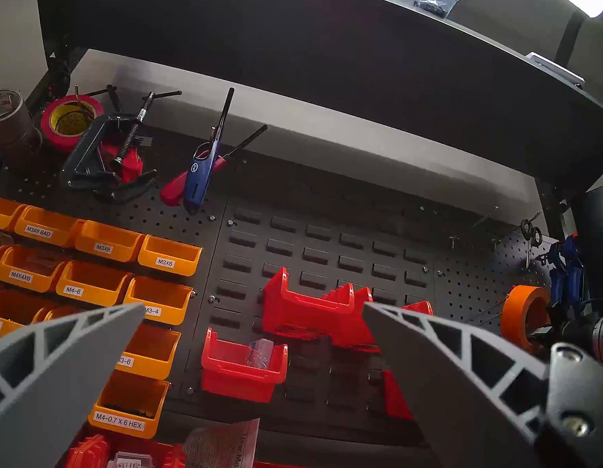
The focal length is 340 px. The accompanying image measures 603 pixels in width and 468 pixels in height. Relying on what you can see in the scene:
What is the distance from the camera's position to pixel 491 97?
74.2 cm

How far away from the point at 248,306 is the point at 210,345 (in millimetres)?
182

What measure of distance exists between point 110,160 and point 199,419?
436mm

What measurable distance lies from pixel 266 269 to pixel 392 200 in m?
0.347

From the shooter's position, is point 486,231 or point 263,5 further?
point 486,231

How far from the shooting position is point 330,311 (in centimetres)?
45.7

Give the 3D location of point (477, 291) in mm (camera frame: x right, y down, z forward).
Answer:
(388, 126, 752)

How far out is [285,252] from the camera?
2.131ft

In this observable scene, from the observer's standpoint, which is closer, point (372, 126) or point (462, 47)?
point (462, 47)

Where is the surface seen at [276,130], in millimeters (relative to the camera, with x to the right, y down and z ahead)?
(-62, -286, 914)

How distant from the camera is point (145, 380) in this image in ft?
1.485

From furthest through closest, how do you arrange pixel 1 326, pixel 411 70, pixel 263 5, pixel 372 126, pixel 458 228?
1. pixel 372 126
2. pixel 458 228
3. pixel 411 70
4. pixel 263 5
5. pixel 1 326

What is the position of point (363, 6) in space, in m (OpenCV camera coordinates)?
(0.125, -0.421, 0.587)

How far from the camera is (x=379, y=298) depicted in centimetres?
67.1

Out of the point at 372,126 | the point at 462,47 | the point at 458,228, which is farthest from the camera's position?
the point at 372,126

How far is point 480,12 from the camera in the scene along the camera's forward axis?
1.105 meters

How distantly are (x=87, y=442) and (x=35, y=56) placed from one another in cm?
103.5

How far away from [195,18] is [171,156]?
0.295m

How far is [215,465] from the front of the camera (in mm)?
396

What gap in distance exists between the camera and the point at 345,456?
539 millimetres

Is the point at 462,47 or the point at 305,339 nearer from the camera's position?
the point at 305,339

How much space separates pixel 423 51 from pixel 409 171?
0.387 meters

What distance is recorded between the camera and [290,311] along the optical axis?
0.453 metres
